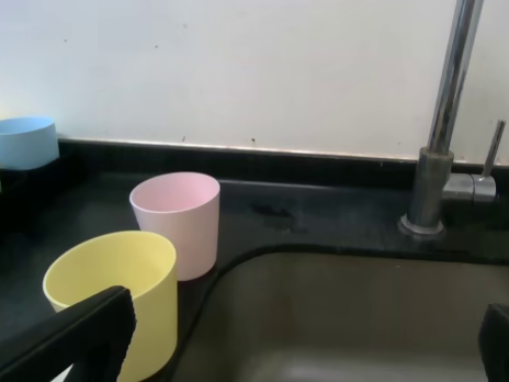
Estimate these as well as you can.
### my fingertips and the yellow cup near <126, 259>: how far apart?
21.9 centimetres

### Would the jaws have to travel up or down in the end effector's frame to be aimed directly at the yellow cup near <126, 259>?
down

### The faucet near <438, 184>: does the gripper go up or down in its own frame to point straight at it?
down

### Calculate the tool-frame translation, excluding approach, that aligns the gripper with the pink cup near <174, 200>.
13.6 centimetres to the left, 10.4 centimetres down

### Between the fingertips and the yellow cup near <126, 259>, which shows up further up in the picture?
the yellow cup near <126, 259>

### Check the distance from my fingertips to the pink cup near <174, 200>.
29.2 centimetres

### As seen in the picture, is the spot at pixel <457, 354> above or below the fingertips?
below

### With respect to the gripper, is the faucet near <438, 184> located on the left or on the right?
right

